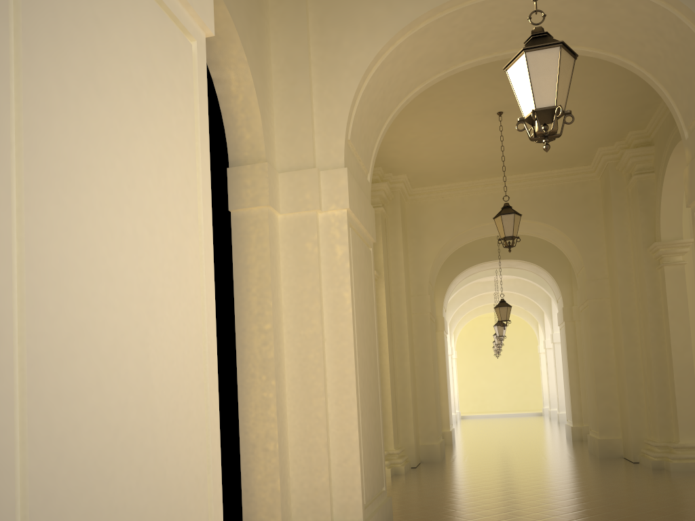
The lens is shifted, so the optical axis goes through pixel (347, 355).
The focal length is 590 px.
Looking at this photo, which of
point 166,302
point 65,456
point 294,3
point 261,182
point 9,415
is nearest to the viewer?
point 9,415

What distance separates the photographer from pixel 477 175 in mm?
13722

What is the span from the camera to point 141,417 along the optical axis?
7.48 feet

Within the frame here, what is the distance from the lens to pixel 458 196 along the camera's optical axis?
14305mm

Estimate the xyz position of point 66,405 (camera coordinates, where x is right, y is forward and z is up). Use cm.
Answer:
(-89, 188, -16)

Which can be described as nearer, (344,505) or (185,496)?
(185,496)

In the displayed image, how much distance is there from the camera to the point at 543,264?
713 inches

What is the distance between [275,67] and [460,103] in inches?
197

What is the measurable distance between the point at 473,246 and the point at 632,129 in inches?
284

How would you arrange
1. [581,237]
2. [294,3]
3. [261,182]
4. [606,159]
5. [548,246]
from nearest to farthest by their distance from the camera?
1. [261,182]
2. [294,3]
3. [606,159]
4. [581,237]
5. [548,246]

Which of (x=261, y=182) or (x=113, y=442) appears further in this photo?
(x=261, y=182)

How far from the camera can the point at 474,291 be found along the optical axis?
90.1ft

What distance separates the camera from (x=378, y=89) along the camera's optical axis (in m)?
6.60

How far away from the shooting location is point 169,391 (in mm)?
2490

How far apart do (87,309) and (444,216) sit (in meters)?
13.2

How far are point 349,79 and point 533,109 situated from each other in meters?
2.68

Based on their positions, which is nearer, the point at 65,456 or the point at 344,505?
the point at 65,456

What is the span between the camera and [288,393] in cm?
601

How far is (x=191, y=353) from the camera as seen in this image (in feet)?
8.84

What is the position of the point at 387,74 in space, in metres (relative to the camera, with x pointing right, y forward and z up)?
(0.44, 6.55, 3.09)

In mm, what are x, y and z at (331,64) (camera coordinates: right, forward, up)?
(-166, 6199, 3031)

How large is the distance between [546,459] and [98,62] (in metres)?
13.0

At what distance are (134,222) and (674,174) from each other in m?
11.1
